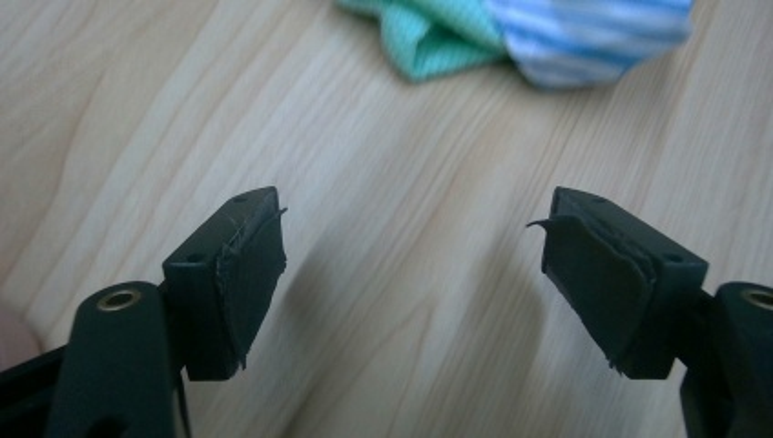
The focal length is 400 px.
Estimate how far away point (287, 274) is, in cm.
11.2
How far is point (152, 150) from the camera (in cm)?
12.6
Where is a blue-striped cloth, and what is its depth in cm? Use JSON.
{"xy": [578, 41], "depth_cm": 11.8}
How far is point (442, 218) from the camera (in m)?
0.118
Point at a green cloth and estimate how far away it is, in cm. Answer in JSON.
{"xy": [442, 37], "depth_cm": 13.3}
